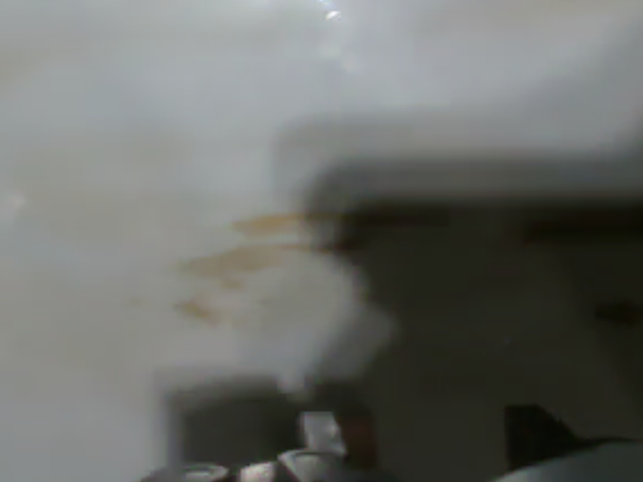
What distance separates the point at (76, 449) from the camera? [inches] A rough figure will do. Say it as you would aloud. Eleven inches.
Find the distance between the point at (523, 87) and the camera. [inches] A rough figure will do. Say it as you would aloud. Ten inches.
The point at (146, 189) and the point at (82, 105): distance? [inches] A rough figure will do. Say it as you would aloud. One inch.
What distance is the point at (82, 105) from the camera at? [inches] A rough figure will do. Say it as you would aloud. Ten inches.
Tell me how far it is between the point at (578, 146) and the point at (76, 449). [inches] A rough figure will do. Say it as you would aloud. Six inches.
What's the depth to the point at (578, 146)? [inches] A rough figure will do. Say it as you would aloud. Ten inches.
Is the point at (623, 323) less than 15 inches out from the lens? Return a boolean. True
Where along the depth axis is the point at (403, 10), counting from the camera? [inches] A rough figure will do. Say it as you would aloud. Ten inches.
